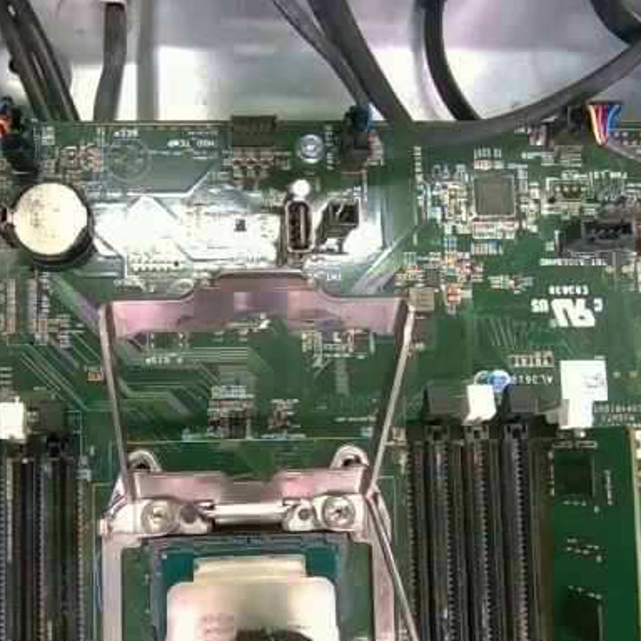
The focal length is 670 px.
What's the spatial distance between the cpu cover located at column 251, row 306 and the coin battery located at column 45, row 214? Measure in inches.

About 2.3 in.

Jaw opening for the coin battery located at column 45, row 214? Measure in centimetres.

About 2.4 cm.

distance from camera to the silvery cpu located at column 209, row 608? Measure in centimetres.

About 16.5 cm.

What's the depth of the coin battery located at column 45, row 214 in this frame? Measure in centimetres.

About 17.4 cm.

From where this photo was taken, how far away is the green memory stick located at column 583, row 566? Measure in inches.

About 6.2 in.

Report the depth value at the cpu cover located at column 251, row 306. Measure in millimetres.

About 179 mm.

